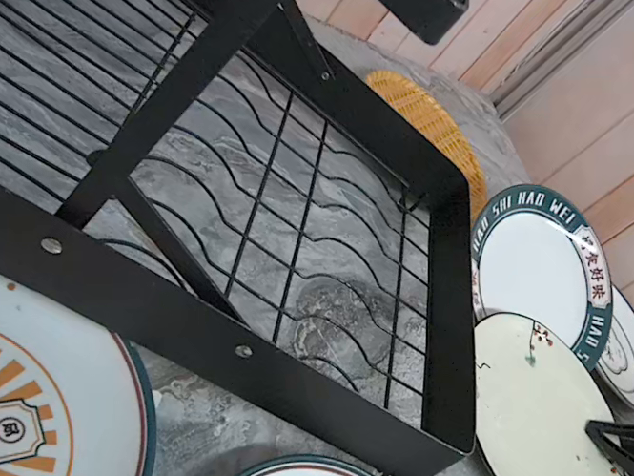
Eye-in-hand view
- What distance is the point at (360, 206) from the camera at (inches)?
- Approximately 22.8 inches.
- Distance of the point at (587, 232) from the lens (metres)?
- Roughly 0.747 metres.
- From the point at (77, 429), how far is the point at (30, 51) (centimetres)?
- Roughly 23.4 centimetres.
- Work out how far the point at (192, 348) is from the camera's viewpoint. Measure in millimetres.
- Looks like 351 millimetres.
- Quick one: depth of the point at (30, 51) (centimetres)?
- It's 45.4 centimetres away.
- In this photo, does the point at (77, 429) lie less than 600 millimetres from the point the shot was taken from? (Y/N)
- Y
